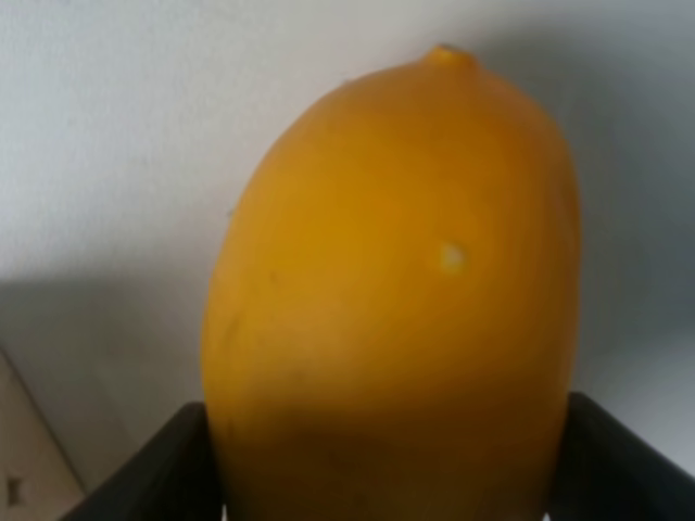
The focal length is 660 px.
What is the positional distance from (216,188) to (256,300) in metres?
0.039

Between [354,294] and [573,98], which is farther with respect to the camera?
[573,98]

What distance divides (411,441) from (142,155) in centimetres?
6.8

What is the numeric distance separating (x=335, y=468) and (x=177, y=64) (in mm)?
69

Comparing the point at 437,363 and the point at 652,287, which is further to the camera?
the point at 652,287

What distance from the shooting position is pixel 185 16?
0.106 meters

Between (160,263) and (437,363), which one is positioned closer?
(437,363)

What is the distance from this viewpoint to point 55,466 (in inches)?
5.14

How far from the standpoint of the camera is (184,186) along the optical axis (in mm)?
116

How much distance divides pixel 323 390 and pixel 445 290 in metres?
0.019

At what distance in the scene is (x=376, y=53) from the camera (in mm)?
111

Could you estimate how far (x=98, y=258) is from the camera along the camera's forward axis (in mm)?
119

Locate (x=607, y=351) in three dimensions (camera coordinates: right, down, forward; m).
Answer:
(0.053, 0.018, 0.138)

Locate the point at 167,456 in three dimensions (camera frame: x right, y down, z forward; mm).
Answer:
(-25, 26, 88)

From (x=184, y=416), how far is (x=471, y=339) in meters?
0.046

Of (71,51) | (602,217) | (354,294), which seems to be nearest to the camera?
(354,294)

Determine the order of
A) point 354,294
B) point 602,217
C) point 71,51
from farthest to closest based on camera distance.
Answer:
point 602,217 → point 71,51 → point 354,294

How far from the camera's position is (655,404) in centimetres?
14.5

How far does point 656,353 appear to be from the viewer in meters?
0.140

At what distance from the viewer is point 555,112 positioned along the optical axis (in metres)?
0.118

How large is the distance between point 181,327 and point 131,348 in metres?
0.011

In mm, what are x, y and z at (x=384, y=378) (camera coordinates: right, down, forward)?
(4, 14, 78)

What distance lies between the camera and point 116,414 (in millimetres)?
132
